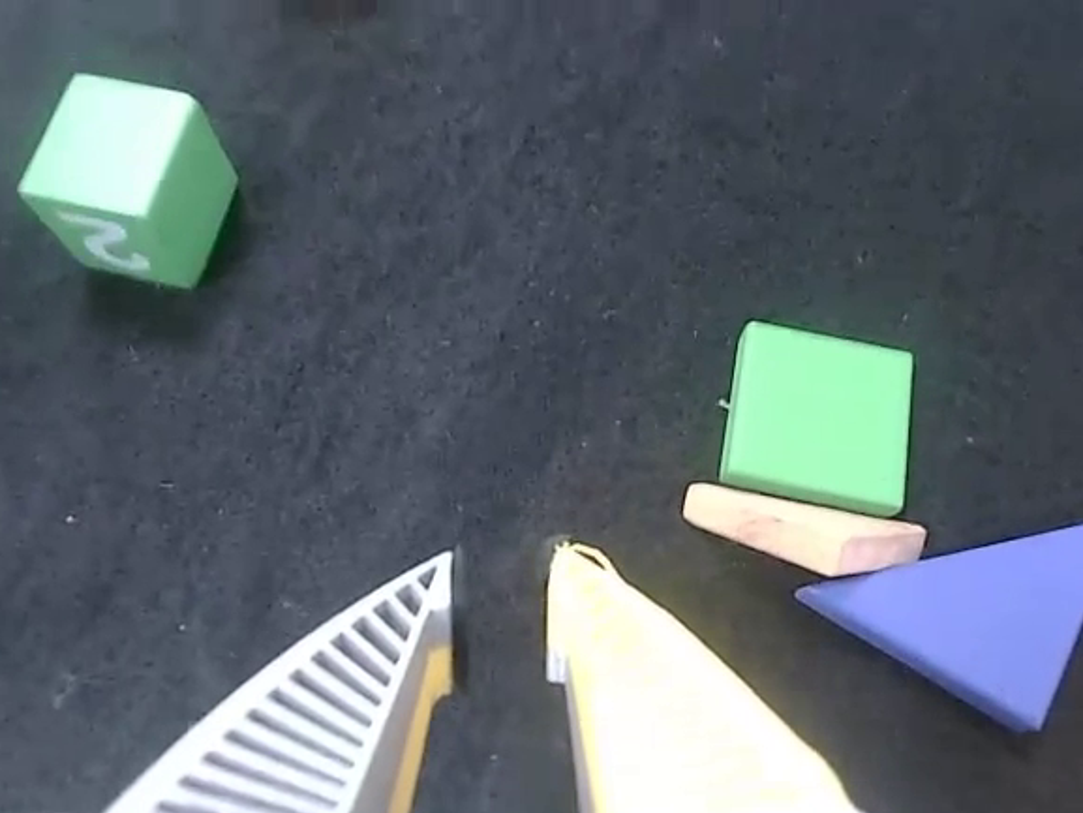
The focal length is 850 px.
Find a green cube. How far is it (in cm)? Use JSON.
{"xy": [128, 179], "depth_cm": 16.3}
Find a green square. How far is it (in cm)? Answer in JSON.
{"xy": [819, 415], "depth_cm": 16.9}
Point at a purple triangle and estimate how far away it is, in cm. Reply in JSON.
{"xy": [986, 609], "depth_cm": 15.7}
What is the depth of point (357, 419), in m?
0.176
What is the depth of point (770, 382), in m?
0.171
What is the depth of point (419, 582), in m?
0.121
